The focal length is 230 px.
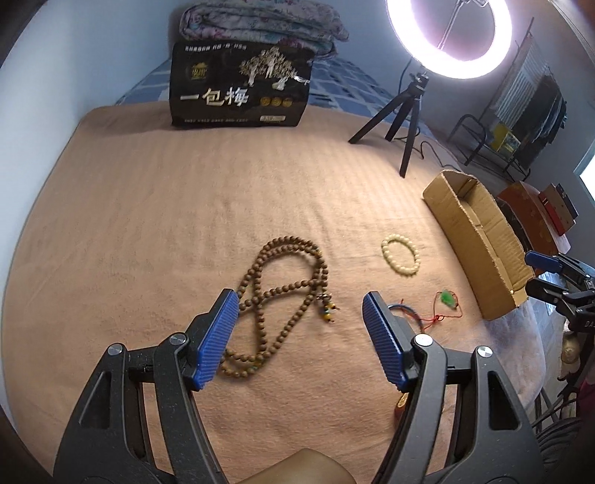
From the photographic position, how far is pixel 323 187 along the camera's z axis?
0.313 meters

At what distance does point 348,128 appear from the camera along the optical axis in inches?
17.76

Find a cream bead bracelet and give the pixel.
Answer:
[400,254]

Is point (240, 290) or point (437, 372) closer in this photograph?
point (437, 372)

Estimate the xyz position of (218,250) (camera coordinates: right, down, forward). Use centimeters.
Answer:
(-8.1, 1.6, 22.1)

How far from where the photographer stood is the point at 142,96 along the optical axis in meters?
0.409

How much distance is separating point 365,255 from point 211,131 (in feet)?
1.003

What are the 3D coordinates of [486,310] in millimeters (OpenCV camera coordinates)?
(283, 113, 245)

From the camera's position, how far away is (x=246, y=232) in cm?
24.1

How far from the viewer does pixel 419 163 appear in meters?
0.455

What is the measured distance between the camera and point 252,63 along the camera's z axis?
0.282 metres

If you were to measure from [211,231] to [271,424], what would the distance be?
0.646 feet

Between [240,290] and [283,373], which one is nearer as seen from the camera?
[283,373]

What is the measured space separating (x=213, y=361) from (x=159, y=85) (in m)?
0.717

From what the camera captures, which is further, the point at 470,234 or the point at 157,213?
the point at 470,234

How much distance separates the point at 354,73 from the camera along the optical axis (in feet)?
3.070

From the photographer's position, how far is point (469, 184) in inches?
14.89

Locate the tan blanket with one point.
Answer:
(148,223)

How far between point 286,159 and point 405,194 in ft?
0.688
